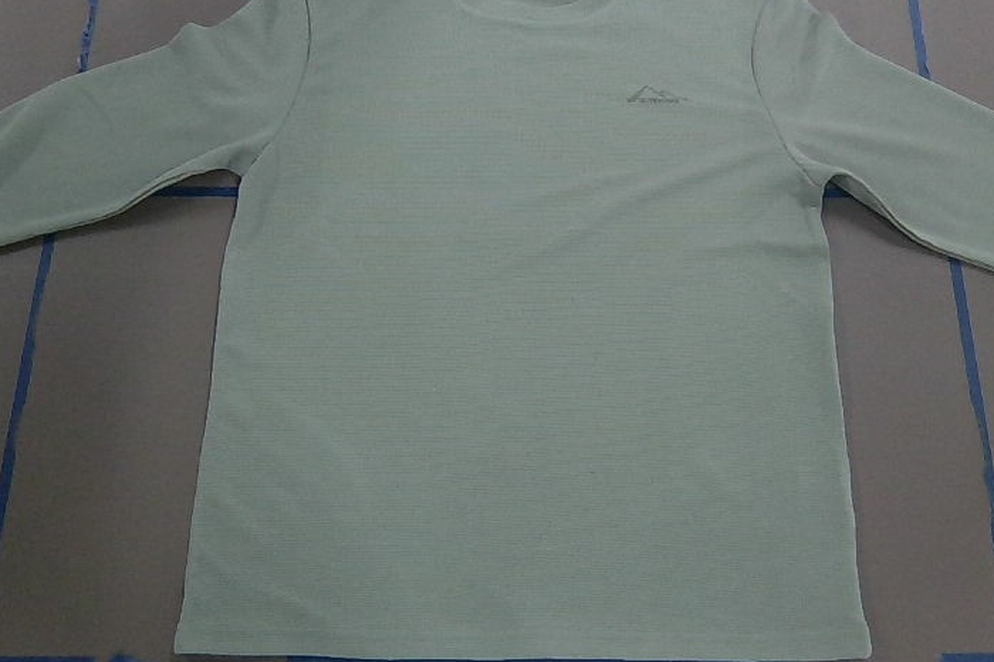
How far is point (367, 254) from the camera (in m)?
0.874
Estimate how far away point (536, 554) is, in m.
0.785
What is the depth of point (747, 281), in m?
0.867
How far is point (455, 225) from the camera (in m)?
0.887
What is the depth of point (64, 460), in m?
0.809
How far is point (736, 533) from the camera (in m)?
0.791
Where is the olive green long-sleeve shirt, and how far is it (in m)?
(526, 334), 0.852 m
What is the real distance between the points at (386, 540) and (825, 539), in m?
0.347
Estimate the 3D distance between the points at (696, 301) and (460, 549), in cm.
28.9
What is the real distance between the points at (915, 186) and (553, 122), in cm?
33.5
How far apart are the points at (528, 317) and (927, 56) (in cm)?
46.8
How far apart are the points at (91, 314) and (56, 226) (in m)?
0.090
